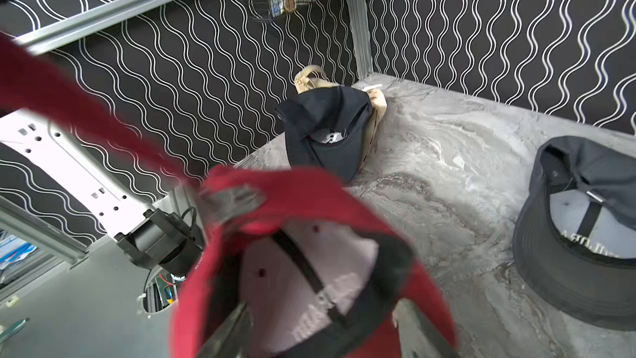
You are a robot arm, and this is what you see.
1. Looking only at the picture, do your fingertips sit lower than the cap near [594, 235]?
Yes.
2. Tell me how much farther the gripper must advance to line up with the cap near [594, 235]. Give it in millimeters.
Approximately 204 millimeters.
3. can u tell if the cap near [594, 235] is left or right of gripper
Right.
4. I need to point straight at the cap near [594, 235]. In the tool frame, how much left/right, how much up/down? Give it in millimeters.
372 millimeters to the right, 124 millimeters down.
